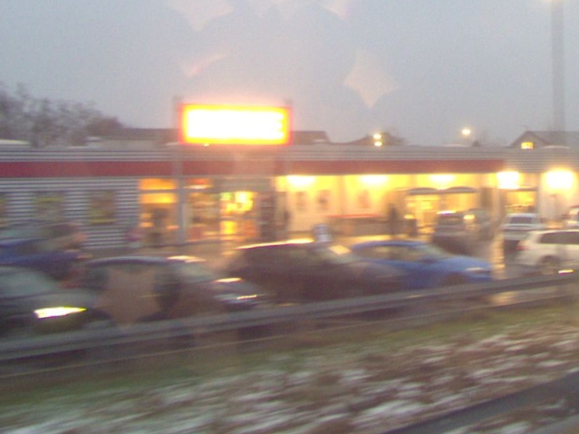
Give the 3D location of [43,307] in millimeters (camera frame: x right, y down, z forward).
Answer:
(-4357, 1535, 14702)

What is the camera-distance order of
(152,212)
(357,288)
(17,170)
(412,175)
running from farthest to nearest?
(412,175) > (152,212) > (17,170) > (357,288)

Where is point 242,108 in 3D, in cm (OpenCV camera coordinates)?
(-230, -528, 3910)

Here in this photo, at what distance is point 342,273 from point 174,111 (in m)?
22.1

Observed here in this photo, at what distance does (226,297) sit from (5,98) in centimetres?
6569

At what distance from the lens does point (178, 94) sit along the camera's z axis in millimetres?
37965

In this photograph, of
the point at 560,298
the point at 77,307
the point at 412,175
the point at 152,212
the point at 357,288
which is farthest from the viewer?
the point at 412,175

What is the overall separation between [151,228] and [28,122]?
3789cm

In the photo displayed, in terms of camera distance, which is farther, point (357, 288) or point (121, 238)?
point (121, 238)

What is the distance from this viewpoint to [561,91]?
64.6 feet

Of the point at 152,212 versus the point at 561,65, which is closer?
the point at 561,65

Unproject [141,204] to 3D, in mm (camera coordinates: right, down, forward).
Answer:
(-7048, -609, 38648)

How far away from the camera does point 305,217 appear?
44.6 m

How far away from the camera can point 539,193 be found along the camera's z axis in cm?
5078

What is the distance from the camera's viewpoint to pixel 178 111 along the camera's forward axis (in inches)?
1500

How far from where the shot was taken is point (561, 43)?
19.7 m

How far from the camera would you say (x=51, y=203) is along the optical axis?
1455 inches

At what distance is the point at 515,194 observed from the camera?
50.1 metres

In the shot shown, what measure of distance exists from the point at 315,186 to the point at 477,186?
1142 cm

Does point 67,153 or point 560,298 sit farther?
point 67,153

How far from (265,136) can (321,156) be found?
12.8 feet

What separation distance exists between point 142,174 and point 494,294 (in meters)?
23.1

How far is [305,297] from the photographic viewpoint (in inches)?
711
